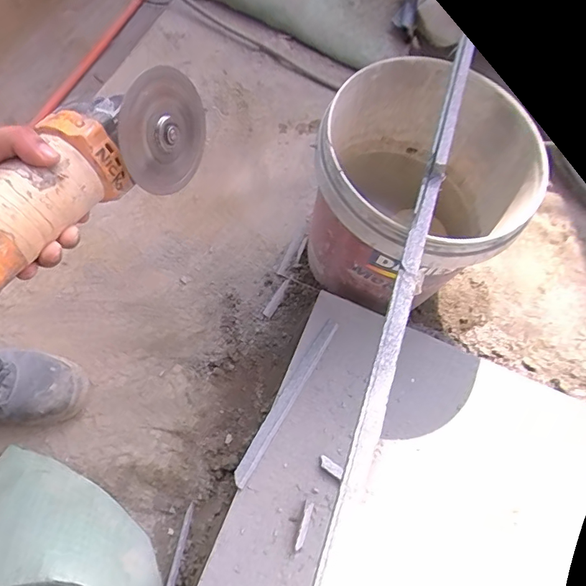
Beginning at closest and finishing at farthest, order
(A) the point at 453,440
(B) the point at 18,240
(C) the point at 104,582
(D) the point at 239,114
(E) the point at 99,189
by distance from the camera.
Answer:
(B) the point at 18,240 < (E) the point at 99,189 < (C) the point at 104,582 < (A) the point at 453,440 < (D) the point at 239,114

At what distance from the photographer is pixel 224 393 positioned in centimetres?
73.7

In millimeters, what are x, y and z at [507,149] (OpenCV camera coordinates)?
(293, -195, 621)

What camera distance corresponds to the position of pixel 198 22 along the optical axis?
99.2 centimetres

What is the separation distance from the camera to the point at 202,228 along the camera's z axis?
2.807 feet

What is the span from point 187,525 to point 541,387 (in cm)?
56.3

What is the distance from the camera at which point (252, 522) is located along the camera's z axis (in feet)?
1.88

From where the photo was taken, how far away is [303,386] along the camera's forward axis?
2.104 feet

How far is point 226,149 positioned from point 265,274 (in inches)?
11.23

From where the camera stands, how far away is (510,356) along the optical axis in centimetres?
78.5

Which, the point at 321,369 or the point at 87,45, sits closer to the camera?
the point at 321,369

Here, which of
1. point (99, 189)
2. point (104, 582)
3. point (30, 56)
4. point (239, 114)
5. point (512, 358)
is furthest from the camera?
point (30, 56)

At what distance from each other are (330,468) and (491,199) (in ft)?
1.56

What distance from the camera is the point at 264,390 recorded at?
71.4 centimetres

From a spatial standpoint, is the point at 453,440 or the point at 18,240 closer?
the point at 18,240

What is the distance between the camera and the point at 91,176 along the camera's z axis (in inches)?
14.18

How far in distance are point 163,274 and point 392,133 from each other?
0.46m

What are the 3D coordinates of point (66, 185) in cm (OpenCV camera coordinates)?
(-17.2, -8.2, 34.5)

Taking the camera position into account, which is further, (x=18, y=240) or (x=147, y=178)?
(x=147, y=178)

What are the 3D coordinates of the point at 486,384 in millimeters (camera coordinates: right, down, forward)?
(290, 136, 681)

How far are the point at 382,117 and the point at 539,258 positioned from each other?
0.45 metres

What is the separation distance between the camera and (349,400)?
2.119 ft

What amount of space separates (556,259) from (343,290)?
0.48 m
